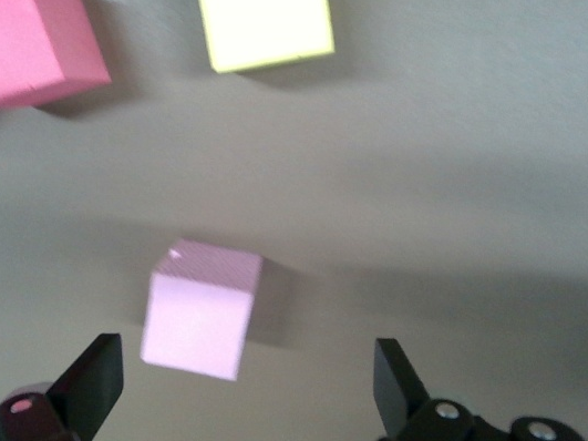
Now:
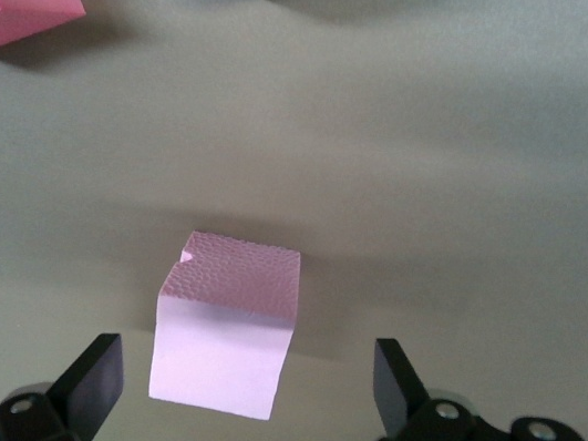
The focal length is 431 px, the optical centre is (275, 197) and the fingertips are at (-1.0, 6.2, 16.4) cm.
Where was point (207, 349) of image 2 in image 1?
[187, 317]
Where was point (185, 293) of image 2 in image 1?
[172, 273]
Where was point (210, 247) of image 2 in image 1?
[192, 249]
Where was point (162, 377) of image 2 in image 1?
[153, 342]
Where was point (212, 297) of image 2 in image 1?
[191, 277]
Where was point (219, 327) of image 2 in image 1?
[196, 299]
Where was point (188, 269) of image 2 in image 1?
[175, 260]
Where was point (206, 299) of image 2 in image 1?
[187, 278]
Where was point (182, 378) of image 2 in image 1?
[167, 342]
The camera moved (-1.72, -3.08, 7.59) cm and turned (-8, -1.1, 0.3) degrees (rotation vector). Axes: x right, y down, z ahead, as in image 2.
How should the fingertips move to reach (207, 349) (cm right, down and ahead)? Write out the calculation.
In image 1: (187, 317)
Lens distortion: small
Without the rotation = (187, 317) rotated by (8, 1.1, -0.3) degrees = (198, 254)
Disparity in y = 254 − 349 = -95 px
Pixels from centre = 254 − 197 = 57 px
Depth = (focal length × move down − pixels from centre × move ahead) ÷ disparity = (431 × (-3.08) − 57 × 7.59) ÷ (-95) = (-1327.48 − 432.63) ÷ (-95) = -1760.11 ÷ (-95) = 18.5 cm
Right of the camera = (x − centre x) × depth ÷ focal length = (207 − 275) × 18.5 ÷ 431 = -2.9 cm
Down from the camera = (y − centre y) × depth ÷ focal length = (349 − 197) × 18.5 ÷ 431 = 6.5 cm
Offset = (right, down, depth) − fingertips = (-2.9, 6.5, 18.5) − (-1.0, 6.2, 16.4) = (-1.9, 0.3, 2.1) cm
Between the fingers? no
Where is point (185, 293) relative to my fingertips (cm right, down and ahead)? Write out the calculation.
In image 1: (172, 273)
Lens distortion: small
Without the rotation = (172, 273) rotated by (8, 1.1, -0.3) degrees = (182, 212)
Disparity in y = 212 − 293 = -81 px
Pixels from centre = 212 − 197 = 15 px
Depth = (focal length × move down − pixels from centre × move ahead) ÷ disparity = (431 × (-3.08) − 15 × 7.59) ÷ (-81) = (-1327.48 − 113.85) ÷ (-81) = -1441.33 ÷ (-81) = 17.8 cm
Right of the camera = (x − centre x) × depth ÷ focal length = (185 − 275) × 17.8 ÷ 431 = -3.7 cm
Down from the camera = (y − centre y) × depth ÷ focal length = (293 − 197) × 17.8 ÷ 431 = 4.0 cm
Offset = (right, down, depth) − fingertips = (-3.7, 4.0, 17.8) − (-1.0, 6.2, 16.4) = (-2.7, -2.2, 1.4) cm
Between the fingers? no
